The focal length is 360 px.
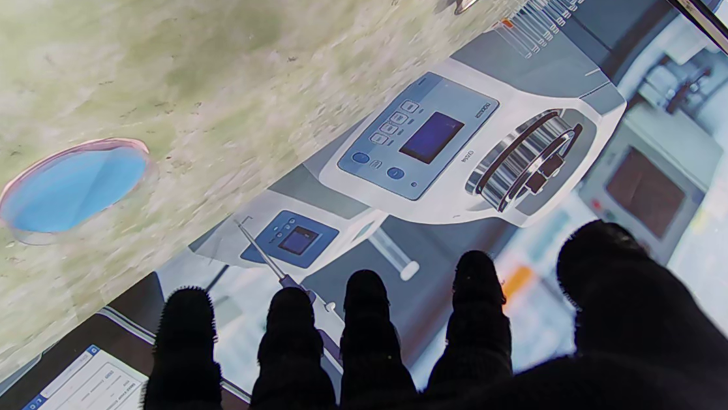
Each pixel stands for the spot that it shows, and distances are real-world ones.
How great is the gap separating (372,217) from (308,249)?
124 mm

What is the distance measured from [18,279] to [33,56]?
211mm

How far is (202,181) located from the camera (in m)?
0.363

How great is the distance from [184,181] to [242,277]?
279mm

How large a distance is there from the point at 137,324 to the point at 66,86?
1.552 feet

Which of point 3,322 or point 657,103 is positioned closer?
point 3,322

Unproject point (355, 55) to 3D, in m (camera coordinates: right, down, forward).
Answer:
(-0.009, -0.160, 0.379)

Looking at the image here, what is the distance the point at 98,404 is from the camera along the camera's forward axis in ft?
1.645

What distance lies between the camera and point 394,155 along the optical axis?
677mm

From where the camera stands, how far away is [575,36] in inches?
36.01

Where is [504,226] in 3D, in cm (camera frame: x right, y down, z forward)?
(26.5, 4.0, 66.8)

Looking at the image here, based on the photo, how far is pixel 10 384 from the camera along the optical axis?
0.484m

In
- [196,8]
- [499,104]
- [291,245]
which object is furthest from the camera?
[499,104]

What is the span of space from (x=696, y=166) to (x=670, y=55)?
0.327 m

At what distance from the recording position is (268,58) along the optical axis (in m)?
0.270

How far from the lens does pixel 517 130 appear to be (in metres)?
0.754

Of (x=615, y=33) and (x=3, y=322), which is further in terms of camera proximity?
(x=615, y=33)

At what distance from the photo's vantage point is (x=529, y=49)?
2.810 ft

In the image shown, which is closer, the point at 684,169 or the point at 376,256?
the point at 376,256

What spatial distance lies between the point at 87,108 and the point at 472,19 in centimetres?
60.7

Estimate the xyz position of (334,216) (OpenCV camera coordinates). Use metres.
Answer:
(-0.050, 0.019, 0.619)

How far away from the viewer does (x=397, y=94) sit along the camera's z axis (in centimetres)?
67.2

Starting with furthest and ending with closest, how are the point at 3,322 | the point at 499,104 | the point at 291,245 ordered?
the point at 499,104 > the point at 291,245 > the point at 3,322
